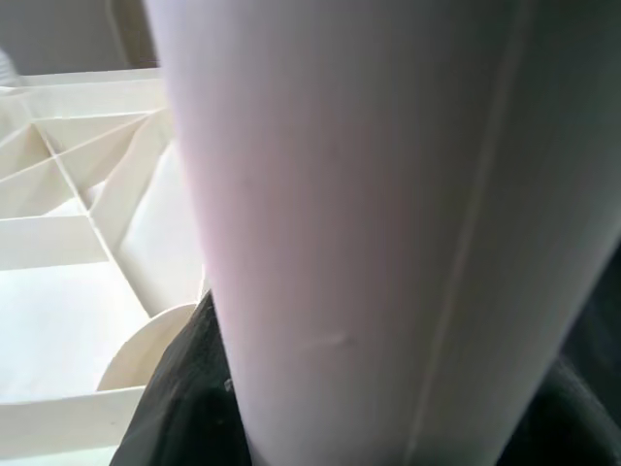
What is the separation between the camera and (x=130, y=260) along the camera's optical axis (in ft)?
0.635

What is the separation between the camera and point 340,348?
0.051 meters

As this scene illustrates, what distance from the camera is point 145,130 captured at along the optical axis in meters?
0.320

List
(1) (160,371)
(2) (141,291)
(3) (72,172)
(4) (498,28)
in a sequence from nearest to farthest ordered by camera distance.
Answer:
(4) (498,28), (1) (160,371), (2) (141,291), (3) (72,172)

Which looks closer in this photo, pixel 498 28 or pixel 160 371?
pixel 498 28

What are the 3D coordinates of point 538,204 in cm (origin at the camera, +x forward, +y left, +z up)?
(4.2, -2.5, 0.2)

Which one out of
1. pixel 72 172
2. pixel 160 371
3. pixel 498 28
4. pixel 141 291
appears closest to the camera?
pixel 498 28

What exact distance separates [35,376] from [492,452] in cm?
15.4

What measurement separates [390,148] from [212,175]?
0.021 metres

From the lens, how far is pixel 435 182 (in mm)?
40

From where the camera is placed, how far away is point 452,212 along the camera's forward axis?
4.2 centimetres

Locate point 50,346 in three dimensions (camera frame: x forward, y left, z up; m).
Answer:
(0.156, 0.105, -0.049)

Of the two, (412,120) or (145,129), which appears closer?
(412,120)

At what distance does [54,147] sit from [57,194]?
83 mm

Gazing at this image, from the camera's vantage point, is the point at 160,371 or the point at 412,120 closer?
the point at 412,120

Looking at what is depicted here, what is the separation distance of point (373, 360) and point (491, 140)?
0.102ft

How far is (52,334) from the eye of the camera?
0.162 meters

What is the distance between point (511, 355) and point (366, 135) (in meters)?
0.038

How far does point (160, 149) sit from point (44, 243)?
0.116 metres

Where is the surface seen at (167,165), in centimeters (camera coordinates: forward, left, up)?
(28.1, 10.3, 4.3)

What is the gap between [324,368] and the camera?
5.3cm

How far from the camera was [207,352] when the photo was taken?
0.208ft

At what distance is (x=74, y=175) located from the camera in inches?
10.64
